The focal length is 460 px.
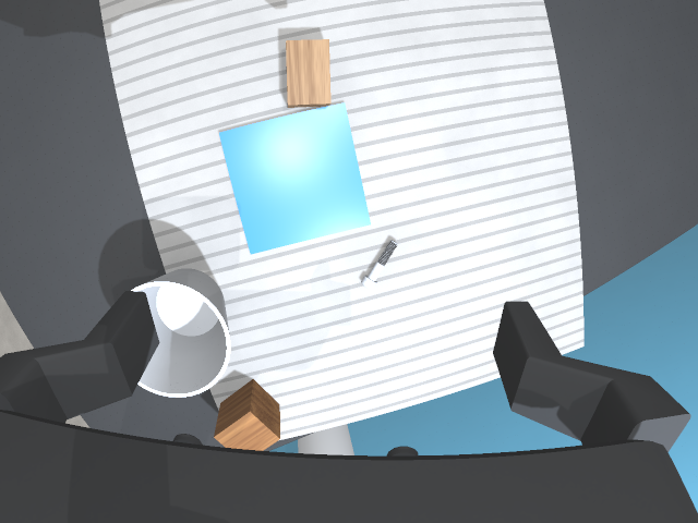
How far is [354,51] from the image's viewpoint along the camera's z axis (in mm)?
340

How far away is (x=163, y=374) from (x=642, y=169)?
48.9 cm

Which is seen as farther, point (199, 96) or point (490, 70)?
point (490, 70)

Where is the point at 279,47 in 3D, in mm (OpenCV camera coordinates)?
(-55, -168, 331)

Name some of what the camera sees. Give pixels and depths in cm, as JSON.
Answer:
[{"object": "bolt", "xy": [378, 266], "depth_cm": 37.9}, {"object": "tile", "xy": [296, 178], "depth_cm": 35.7}, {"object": "block", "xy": [308, 73], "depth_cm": 31.4}, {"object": "cup", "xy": [187, 333], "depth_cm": 37.8}]

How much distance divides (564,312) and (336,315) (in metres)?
0.23

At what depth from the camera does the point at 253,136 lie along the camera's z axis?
34.3 cm

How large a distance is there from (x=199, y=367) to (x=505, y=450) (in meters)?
0.52

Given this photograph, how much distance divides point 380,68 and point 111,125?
22.3 cm

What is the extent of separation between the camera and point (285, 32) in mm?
329

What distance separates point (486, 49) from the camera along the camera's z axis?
1.154 ft

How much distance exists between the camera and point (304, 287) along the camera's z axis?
1.266ft

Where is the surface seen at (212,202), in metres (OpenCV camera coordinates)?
(-0.110, -0.048, 0.357)

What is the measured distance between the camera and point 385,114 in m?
0.36

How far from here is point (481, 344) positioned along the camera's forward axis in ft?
1.40

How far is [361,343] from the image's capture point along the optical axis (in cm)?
40.7

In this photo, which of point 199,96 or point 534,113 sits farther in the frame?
point 534,113
